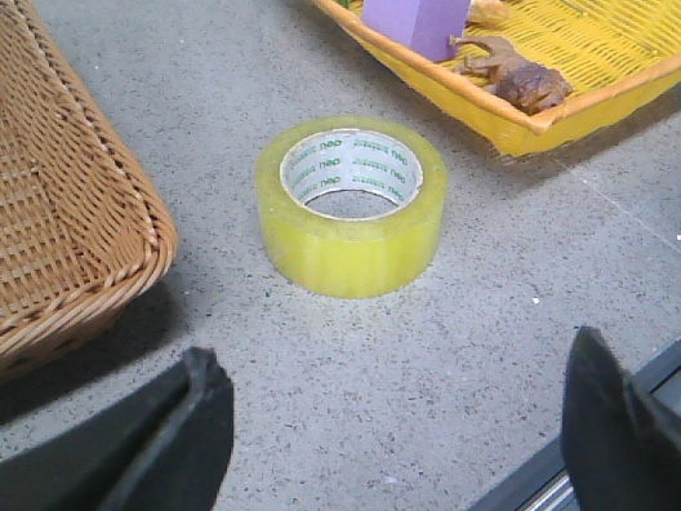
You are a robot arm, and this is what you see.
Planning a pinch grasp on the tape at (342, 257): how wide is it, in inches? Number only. 4.0
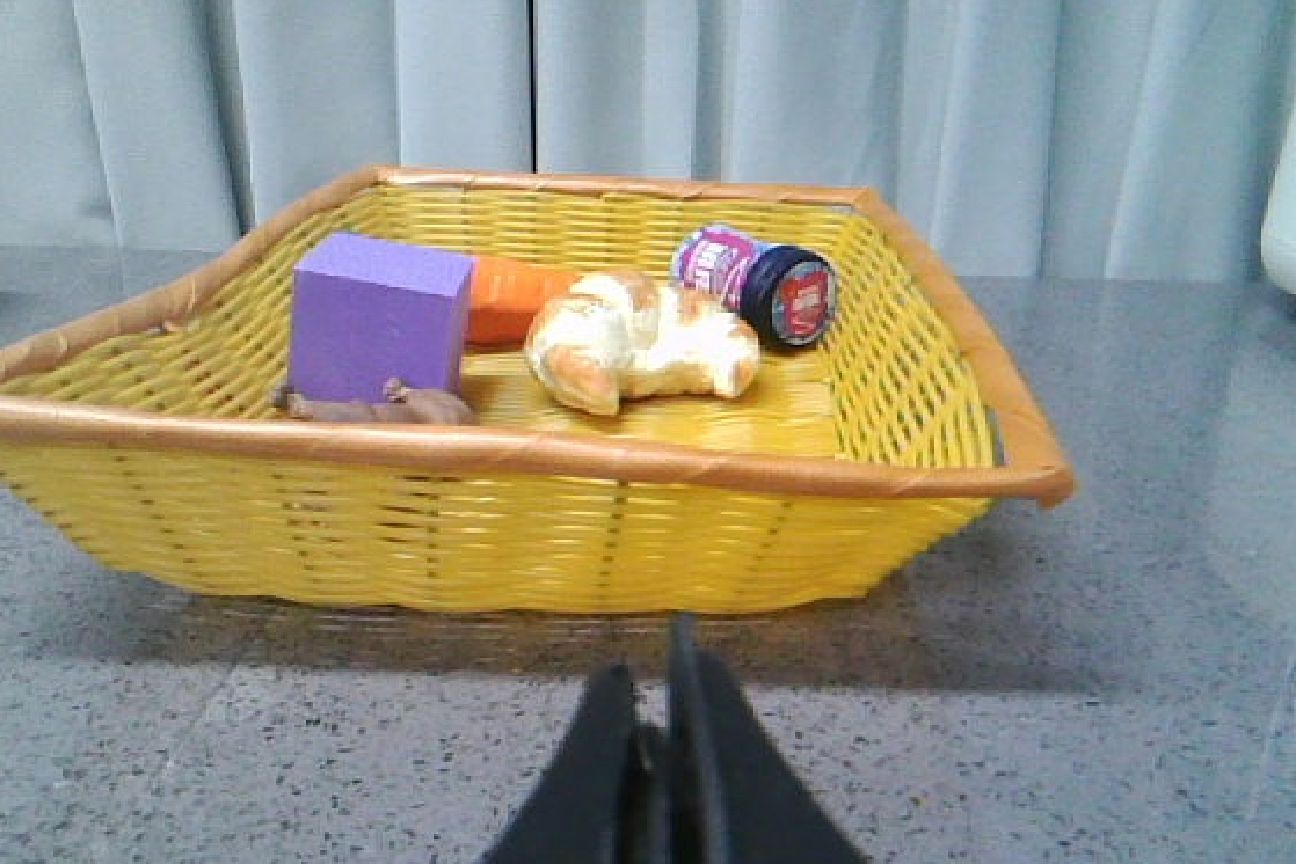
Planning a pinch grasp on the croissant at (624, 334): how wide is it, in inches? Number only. 2.1
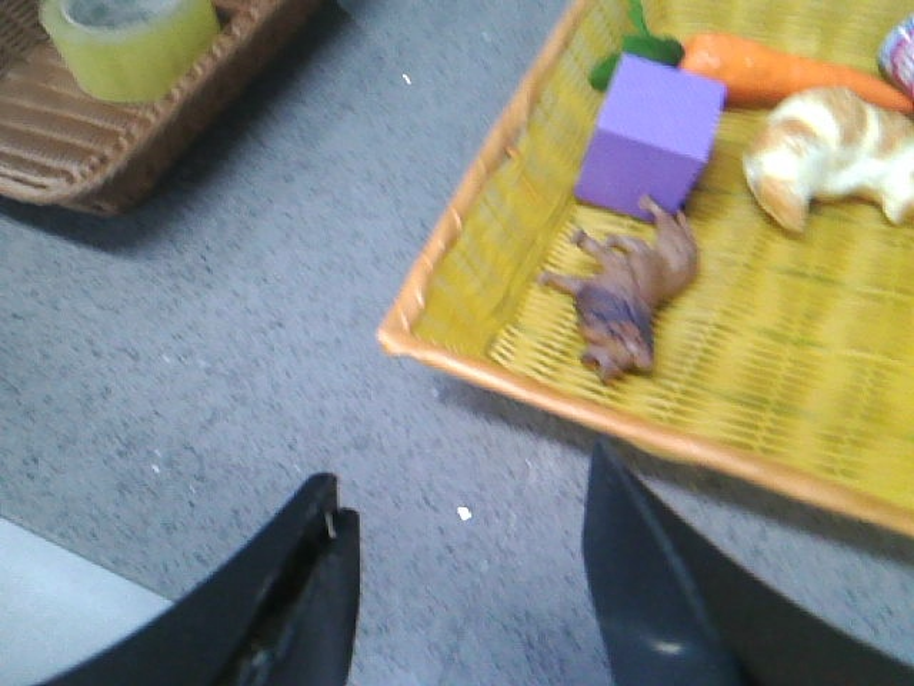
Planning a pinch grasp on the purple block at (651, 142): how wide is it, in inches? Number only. 2.3
